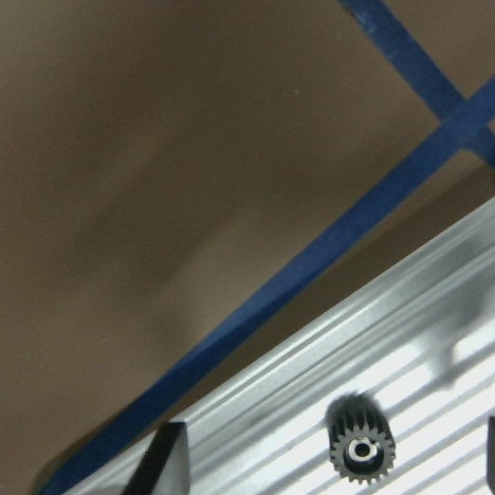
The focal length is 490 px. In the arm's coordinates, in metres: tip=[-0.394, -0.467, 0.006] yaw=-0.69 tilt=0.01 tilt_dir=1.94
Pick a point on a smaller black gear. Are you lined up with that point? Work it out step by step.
Smaller black gear: pixel (361, 438)
Spot straight below the gripper: (333, 419)
Error right in the image ~ 0.009 m
Error up in the image ~ -0.006 m
Image right, in the arm's axes = (cos(yaw), sin(yaw)) = (cos(-0.69), sin(-0.69)) = (0.771, -0.637)
Image up, in the arm's axes = (-sin(yaw), cos(yaw)) = (0.637, 0.771)
Move = error right * image right + error up * image up = 0.009 * (0.771, -0.637) + (-0.006) * (0.637, 0.771) = (0.003, -0.010) m
New position = tip + move = (-0.394, -0.467) + (0.003, -0.010) = (-0.391, -0.477) m
Distance to move = sqrt(0.003**2 + (-0.010)**2) = 0.010 m
Lined up (within 0.02 m)? 0.010 < 0.02, so yes
